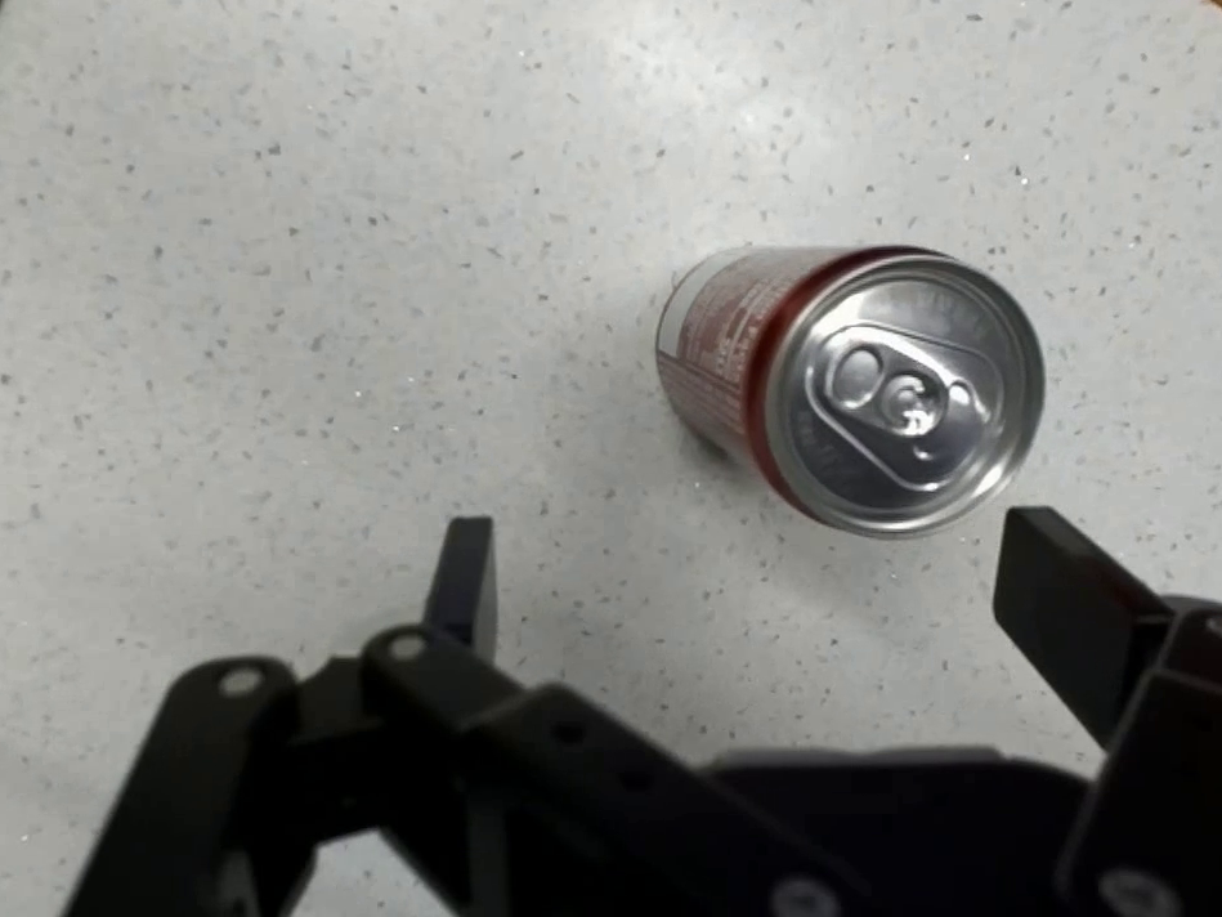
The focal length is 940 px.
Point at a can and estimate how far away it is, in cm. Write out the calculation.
Location: (851, 358)
Edge pixels: (850, 247), (850, 529)
Span in pixels = 529 − 247 = 282 px
True span ≈ 5.4 cm
Depth = focal length × true span / span in pixels = 940 × 5.4 / 282 = 18.0 cm
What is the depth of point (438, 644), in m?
0.11
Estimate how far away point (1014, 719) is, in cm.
31.3
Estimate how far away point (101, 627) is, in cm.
27.0
